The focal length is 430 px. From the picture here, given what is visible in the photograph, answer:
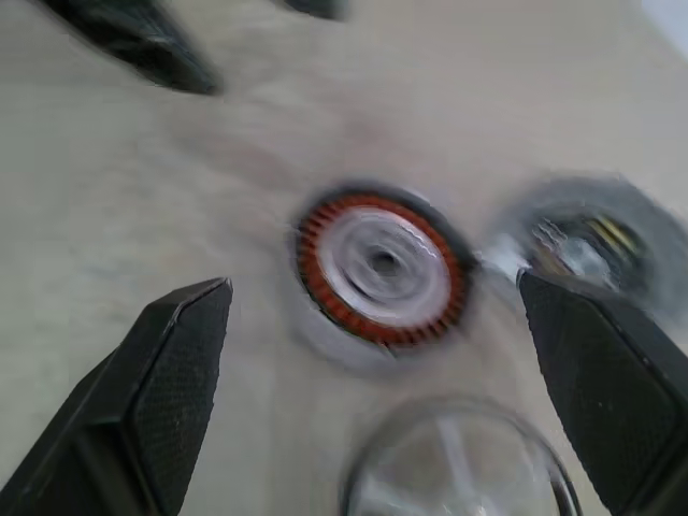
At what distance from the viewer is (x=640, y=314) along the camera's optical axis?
0.072 metres

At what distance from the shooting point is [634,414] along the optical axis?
0.064 meters

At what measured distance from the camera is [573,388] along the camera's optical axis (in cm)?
7.9

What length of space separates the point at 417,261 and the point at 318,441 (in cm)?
8.7

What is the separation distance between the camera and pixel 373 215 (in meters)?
0.199

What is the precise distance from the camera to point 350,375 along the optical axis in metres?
0.164

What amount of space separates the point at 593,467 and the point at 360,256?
0.401ft

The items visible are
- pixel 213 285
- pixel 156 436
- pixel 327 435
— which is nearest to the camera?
pixel 156 436

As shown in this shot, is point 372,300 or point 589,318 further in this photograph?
point 372,300

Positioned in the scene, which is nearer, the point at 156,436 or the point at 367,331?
the point at 156,436

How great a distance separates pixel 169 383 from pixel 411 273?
5.20 inches

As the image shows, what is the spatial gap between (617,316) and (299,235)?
130mm

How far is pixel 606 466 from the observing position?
0.228 ft

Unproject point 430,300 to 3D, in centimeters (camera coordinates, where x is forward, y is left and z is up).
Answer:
(17.9, -3.9, -1.7)

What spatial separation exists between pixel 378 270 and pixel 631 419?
0.123 metres

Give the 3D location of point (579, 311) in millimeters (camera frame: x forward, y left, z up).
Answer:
(77, -44, -10)

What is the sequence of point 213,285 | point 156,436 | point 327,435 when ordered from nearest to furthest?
point 156,436 → point 213,285 → point 327,435

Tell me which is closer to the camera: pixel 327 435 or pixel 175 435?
pixel 175 435

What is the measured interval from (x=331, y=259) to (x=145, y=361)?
0.390 ft

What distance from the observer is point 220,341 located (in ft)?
0.314

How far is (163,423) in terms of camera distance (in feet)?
0.217

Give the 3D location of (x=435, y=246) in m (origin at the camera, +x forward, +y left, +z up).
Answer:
(0.197, -0.045, 0.006)

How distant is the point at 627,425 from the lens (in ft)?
0.213
